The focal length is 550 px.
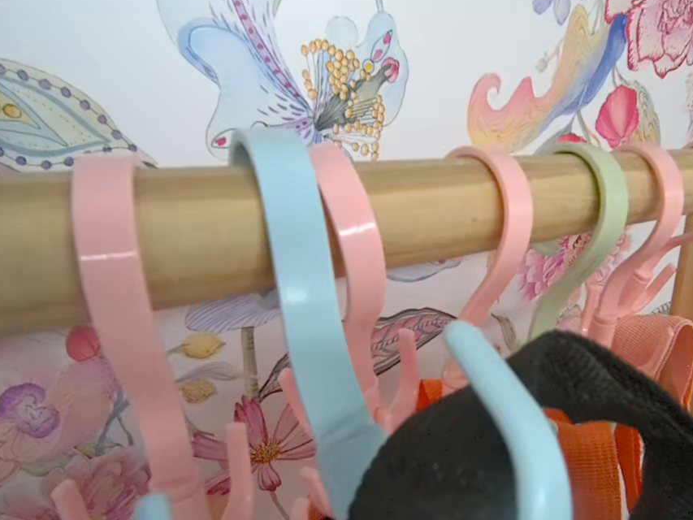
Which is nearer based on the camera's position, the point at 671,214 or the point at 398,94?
the point at 671,214

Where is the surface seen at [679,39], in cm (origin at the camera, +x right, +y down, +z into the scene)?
(27.2, -16.9, 42.5)

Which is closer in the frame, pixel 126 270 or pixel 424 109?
pixel 126 270

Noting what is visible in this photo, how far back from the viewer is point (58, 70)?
291 mm

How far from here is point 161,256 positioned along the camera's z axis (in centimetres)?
10.9

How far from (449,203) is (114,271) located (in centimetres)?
7.8

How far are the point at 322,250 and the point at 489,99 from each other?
0.300 metres

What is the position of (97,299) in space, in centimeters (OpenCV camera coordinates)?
(-4.1, 0.7, 10.5)

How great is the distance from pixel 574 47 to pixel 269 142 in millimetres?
347

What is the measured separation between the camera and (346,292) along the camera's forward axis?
12.3 centimetres

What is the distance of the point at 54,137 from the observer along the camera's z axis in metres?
0.297

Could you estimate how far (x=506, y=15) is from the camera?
1.207 ft

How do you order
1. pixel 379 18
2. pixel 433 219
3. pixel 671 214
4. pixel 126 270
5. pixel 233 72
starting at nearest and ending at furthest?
pixel 126 270 < pixel 433 219 < pixel 671 214 < pixel 233 72 < pixel 379 18

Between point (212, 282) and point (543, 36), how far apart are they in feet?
1.139

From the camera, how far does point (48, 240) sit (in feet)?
0.345

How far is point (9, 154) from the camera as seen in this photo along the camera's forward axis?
293 millimetres

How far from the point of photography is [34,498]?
1.102ft

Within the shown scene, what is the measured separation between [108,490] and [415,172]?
11.86 inches

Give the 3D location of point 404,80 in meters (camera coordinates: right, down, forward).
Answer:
(0.039, -0.102, 0.352)

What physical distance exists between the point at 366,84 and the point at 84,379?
0.222m

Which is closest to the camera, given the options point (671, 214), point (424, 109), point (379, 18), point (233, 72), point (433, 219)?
point (433, 219)

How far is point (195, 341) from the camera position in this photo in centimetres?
34.9

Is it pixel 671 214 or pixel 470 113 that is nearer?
pixel 671 214
